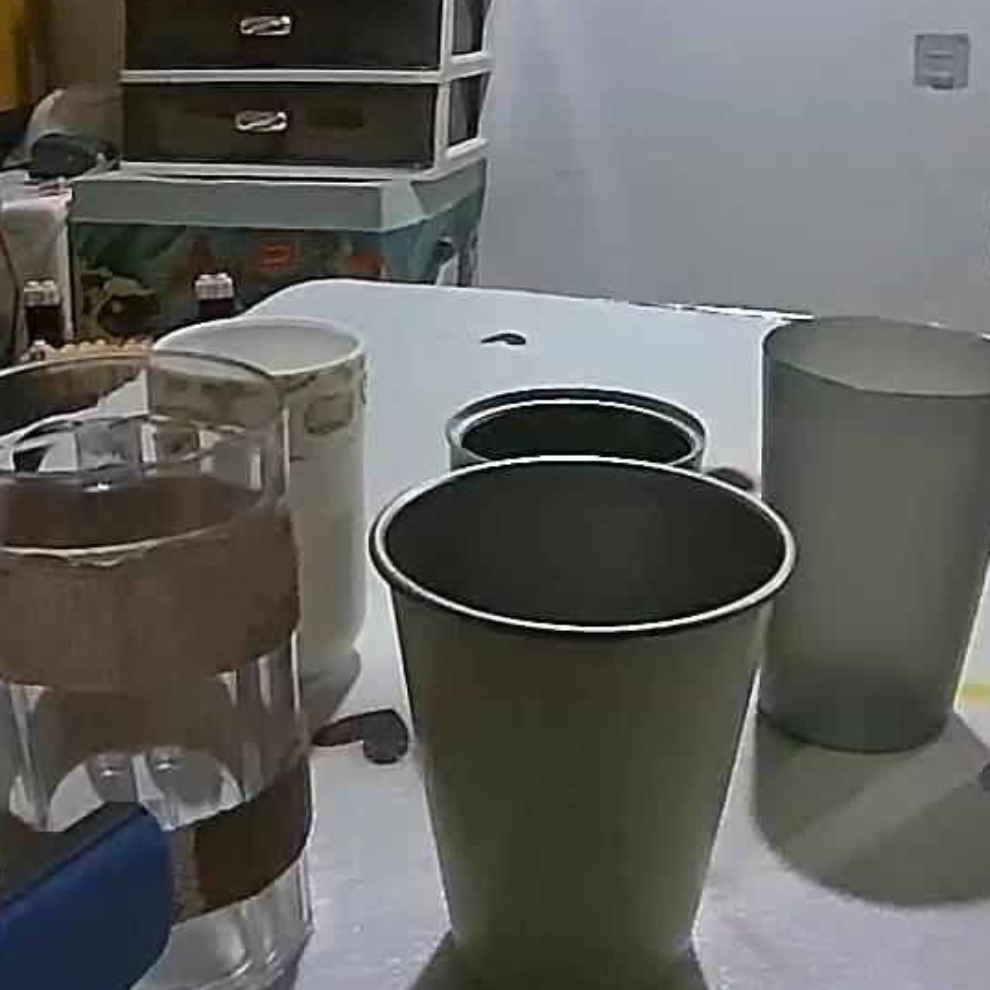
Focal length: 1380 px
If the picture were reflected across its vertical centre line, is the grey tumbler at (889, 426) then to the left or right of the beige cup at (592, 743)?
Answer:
Left.
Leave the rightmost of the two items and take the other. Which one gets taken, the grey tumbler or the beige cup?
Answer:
The beige cup.
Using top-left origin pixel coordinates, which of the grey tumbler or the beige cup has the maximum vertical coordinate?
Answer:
The beige cup.
